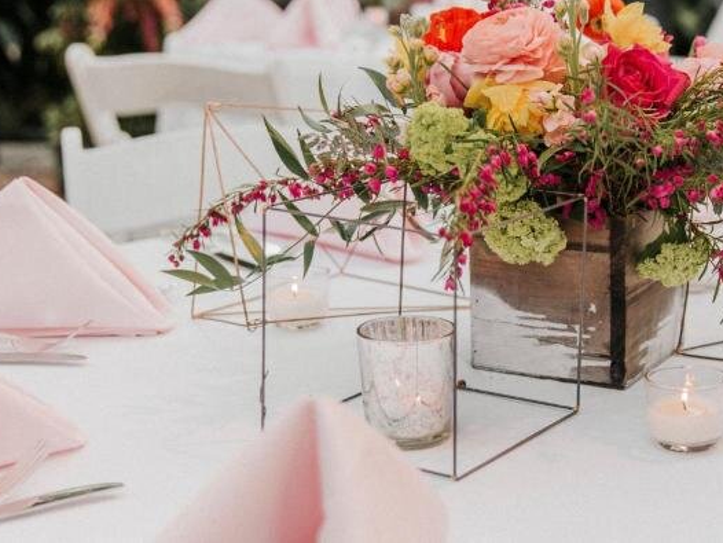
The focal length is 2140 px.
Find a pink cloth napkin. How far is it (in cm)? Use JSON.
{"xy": [29, 276], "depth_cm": 175.0}
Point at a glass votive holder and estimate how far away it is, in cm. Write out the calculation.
Location: (407, 378)
Edge pixels: (400, 315), (415, 448)
Size in pixels = √((415 − 400)² + (448 − 315)²) = 134 px
True size ≈ 9.3 cm
Depth = focal length × true size ÷ size in pixels = 2140 × 9.3 ÷ 134 = 148.5 cm
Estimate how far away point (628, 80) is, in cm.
149.0
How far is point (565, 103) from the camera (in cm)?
147.7
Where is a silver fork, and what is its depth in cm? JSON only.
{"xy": [19, 340], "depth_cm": 169.9}
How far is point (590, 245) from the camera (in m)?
1.57
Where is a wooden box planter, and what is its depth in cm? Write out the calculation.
Location: (562, 301)
Edge pixels: (472, 319), (682, 297)
Size in pixels = √((682 − 472)² + (319 − 297)²) = 211 px
True size ≈ 15.9 cm
Depth = focal length × true size ÷ size in pixels = 2140 × 15.9 ÷ 211 = 161.3 cm
